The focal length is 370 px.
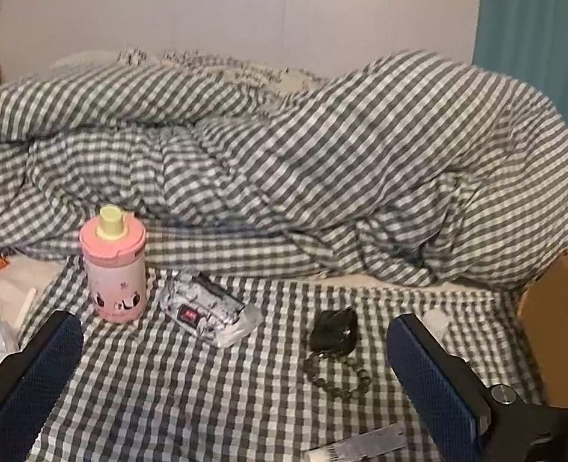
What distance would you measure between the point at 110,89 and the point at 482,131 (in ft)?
1.843

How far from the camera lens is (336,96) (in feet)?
1.509

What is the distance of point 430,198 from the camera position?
0.509m

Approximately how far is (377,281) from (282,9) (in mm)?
992

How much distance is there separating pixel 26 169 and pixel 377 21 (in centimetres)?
117.0

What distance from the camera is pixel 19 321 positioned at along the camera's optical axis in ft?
1.357

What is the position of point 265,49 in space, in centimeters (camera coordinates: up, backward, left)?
(62.9, -118.3, 5.1)

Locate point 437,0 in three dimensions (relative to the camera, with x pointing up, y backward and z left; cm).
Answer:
(80.3, -106.5, -58.6)

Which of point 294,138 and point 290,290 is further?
point 290,290

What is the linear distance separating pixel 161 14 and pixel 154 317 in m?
1.110

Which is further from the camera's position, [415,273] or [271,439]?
[415,273]

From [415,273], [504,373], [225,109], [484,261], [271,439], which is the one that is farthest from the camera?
[225,109]

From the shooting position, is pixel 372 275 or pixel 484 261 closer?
pixel 484 261

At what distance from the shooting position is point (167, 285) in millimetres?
480

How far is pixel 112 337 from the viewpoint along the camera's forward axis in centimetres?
43.1

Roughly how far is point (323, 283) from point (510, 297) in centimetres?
32.3

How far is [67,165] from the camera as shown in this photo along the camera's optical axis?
493 millimetres

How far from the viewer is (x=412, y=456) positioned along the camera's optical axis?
0.335 m

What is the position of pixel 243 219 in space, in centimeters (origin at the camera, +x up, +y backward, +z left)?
(1.6, -50.3, 5.6)

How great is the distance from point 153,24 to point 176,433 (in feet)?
4.202

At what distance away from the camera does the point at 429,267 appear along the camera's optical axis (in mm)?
563

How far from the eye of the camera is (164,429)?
13.21 inches

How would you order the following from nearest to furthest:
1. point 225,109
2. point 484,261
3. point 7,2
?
point 484,261 < point 225,109 < point 7,2
